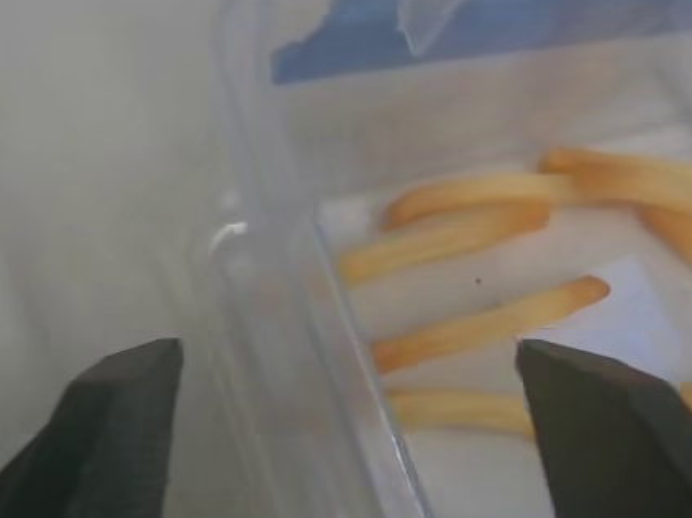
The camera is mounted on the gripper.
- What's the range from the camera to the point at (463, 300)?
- Close to 16.0cm.
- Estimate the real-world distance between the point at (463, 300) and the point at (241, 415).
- I'd say 6.2cm.
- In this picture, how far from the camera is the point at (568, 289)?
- 16.5cm from the camera.
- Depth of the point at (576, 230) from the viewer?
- It's about 18.0cm away.
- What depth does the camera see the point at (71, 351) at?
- The camera is 12.6cm from the point at (71, 351).
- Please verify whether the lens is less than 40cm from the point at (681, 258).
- yes
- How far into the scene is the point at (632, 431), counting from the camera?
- About 7.2cm.
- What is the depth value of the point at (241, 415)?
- It's roughly 12.8cm from the lens.
